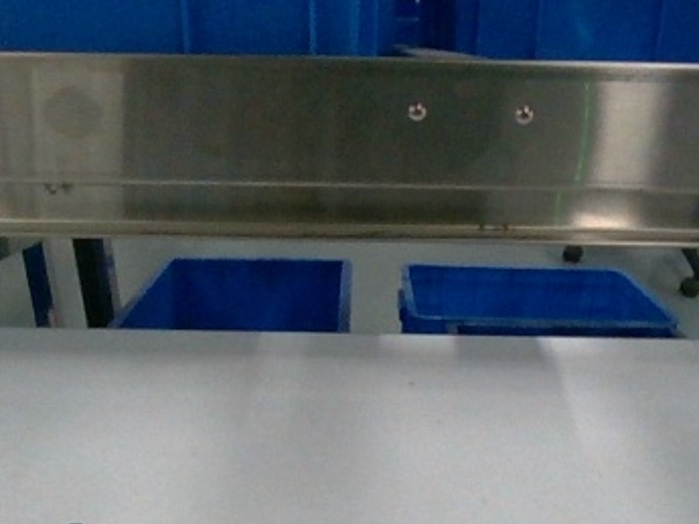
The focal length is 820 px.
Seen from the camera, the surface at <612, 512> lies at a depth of 39 cm.
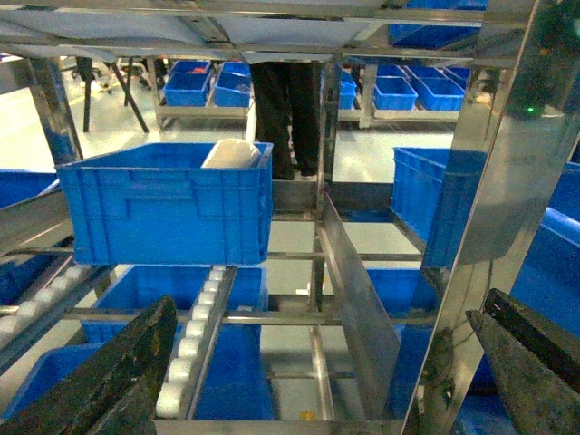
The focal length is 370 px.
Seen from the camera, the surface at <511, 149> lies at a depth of 17 cm.
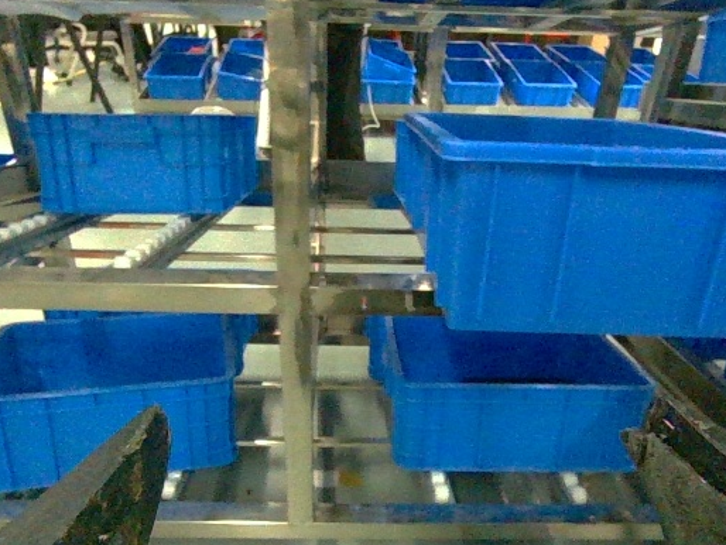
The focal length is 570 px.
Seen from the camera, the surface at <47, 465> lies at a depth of 87 cm.
